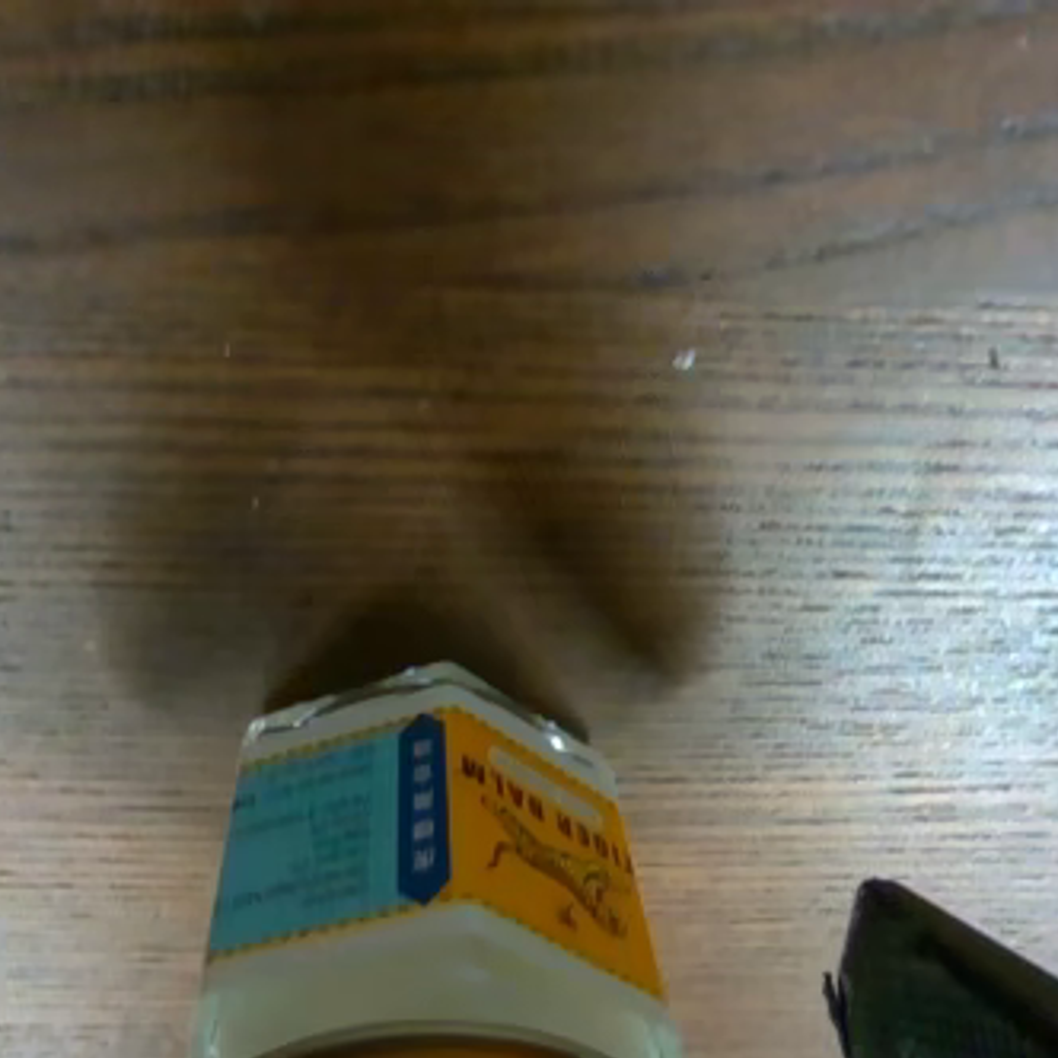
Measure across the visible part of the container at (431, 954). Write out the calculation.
Real size ≈ 3.8 cm
Edge pixels: (215, 905), (642, 905)
Size in the image = 642 - 215 = 427 px
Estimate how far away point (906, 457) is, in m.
0.094
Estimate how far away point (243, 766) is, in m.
0.104
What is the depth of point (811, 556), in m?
0.099
